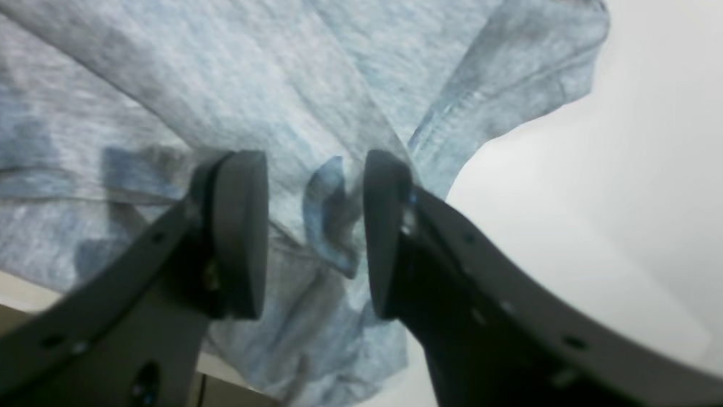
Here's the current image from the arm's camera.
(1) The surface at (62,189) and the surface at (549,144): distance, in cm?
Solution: Roughly 20.5 cm.
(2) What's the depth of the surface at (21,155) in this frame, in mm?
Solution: Roughly 112 mm.
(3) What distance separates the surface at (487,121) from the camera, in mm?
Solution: Roughly 156 mm.
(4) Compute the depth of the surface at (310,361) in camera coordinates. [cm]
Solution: Roughly 17.4 cm.
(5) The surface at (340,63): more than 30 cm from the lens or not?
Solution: No.
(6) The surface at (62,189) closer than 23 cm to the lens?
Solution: Yes.
